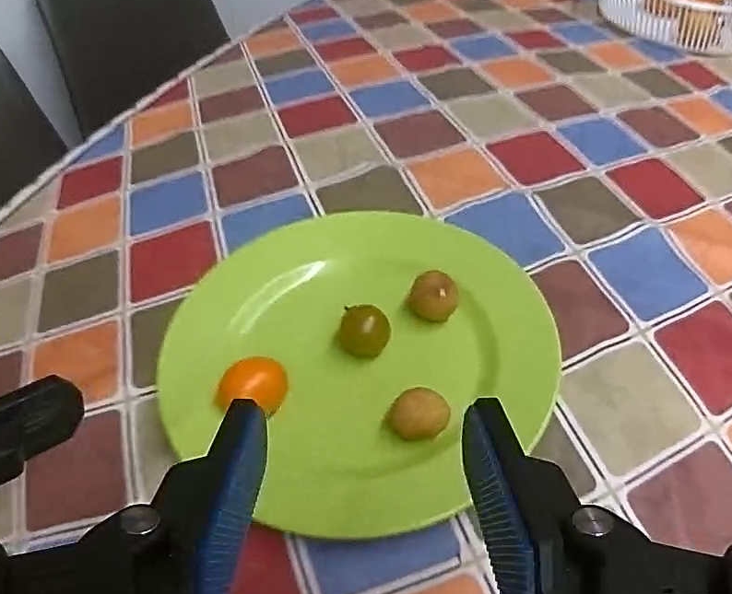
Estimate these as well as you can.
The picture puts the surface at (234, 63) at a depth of 65 cm.
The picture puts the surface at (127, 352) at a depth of 34 cm.
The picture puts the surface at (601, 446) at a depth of 27 cm.
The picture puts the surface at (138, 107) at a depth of 58 cm.
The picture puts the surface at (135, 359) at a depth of 33 cm.
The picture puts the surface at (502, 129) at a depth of 48 cm.
